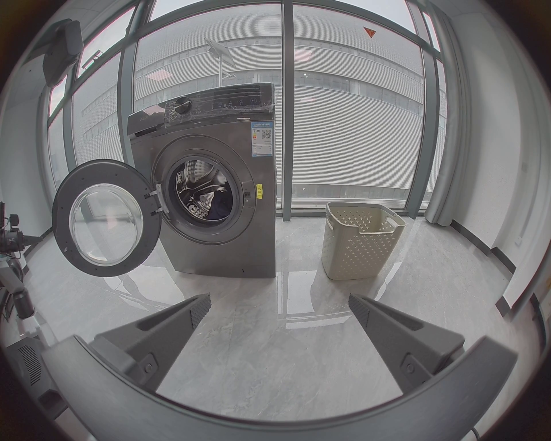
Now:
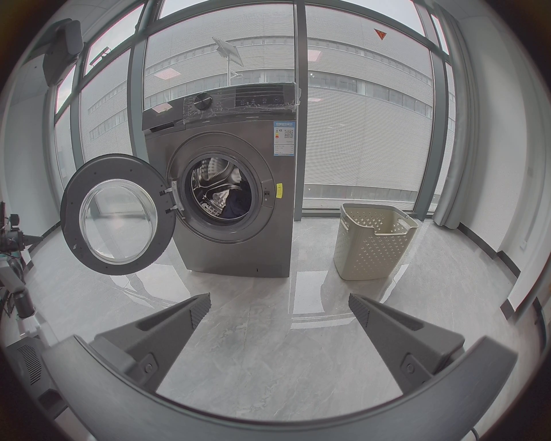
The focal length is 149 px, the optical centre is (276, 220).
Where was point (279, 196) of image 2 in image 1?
[259, 197]
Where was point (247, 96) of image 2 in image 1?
[225, 98]
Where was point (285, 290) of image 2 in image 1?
[272, 291]
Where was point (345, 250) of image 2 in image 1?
[331, 250]
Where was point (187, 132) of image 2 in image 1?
[169, 136]
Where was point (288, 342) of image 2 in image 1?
[272, 342]
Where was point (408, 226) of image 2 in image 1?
[395, 224]
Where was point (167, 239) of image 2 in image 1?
[153, 241]
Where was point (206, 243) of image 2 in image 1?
[192, 244]
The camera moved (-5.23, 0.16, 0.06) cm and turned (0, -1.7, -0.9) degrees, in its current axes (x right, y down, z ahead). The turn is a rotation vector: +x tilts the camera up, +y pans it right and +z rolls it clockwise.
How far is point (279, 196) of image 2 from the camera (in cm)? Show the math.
Match in image 1: (259, 197)
Lens distortion: small
Without the rotation = (259, 197) rotated by (0, 1.7, 0.9) degrees = (264, 197)
Shift in x = 264 - 279 = -15 px
Pixels from centre = 264 - 276 = -12 px
Depth = (focal length · move right - pixels from centre · move ahead) / shift = (149 · (-5.23) - (-12) · 0.06) / (-15) = (-779.27 - (-0.72)) / (-15) = -778.55 / (-15) = 51.9 cm
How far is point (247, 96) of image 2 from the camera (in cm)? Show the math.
Match in image 1: (225, 98)
Lens distortion: too large to triangulate
Depth by eye ≈ 36.5 cm
